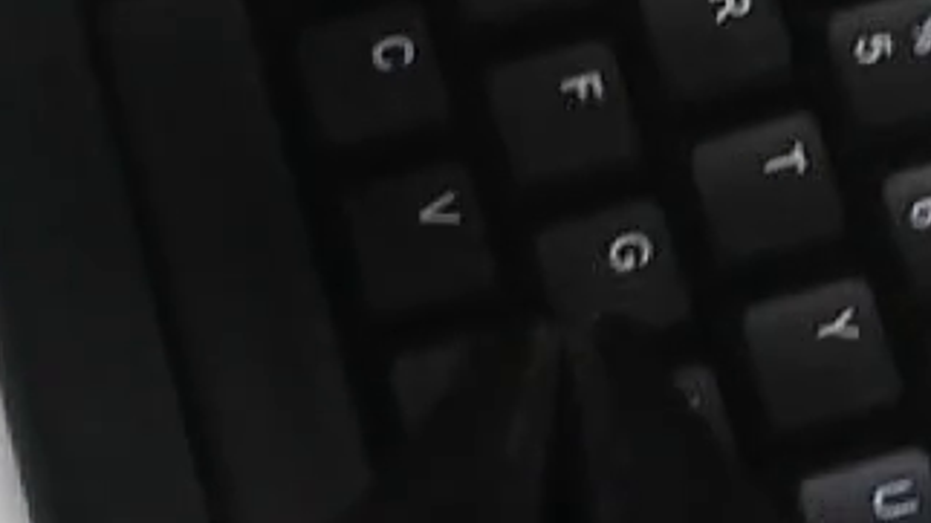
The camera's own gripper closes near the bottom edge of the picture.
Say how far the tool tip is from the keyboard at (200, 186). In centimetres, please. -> 5.8 cm
